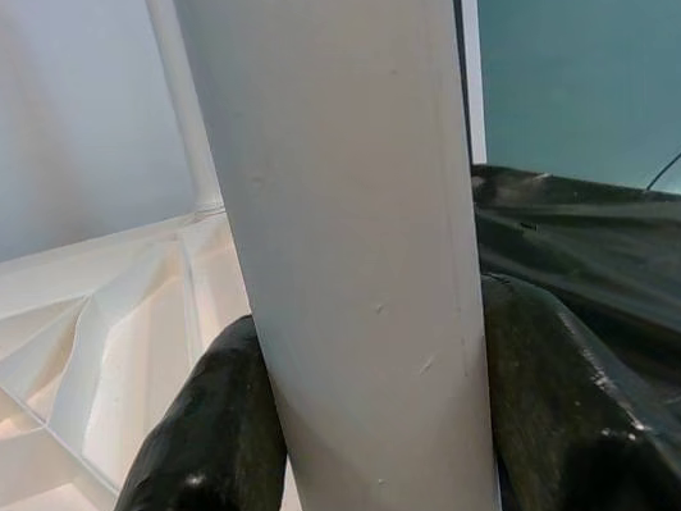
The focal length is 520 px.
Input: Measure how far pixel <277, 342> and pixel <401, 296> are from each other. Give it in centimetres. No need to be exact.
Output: 2cm
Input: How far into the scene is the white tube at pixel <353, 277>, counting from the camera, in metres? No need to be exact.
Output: 0.06m
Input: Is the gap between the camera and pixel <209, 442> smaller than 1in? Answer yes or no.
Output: No
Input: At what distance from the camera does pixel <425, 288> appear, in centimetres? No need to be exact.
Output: 7cm
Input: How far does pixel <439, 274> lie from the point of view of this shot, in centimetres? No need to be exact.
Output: 7cm
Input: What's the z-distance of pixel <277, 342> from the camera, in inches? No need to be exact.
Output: 3in
